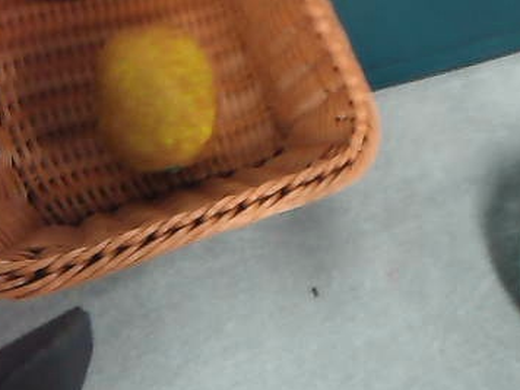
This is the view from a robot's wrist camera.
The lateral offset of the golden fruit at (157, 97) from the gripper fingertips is 8.4 cm to the left.
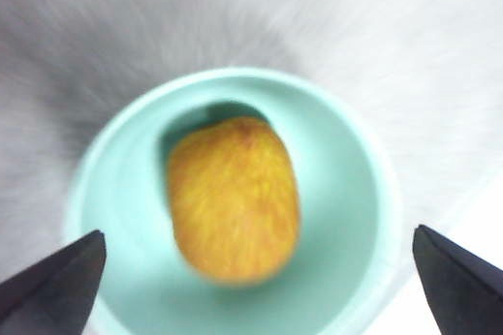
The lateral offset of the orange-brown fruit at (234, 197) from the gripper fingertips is 1.1 cm to the left.
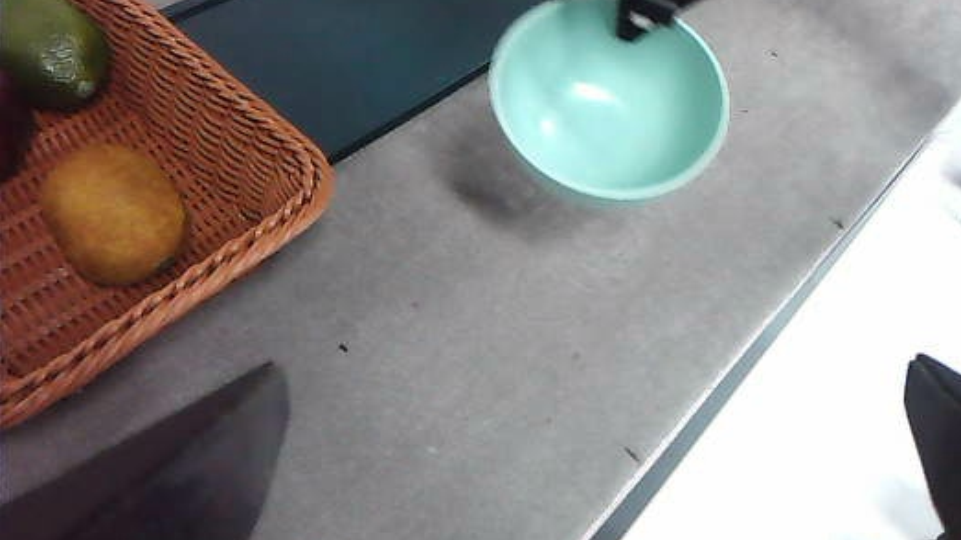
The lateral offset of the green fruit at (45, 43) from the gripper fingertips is 29.2 cm to the left.
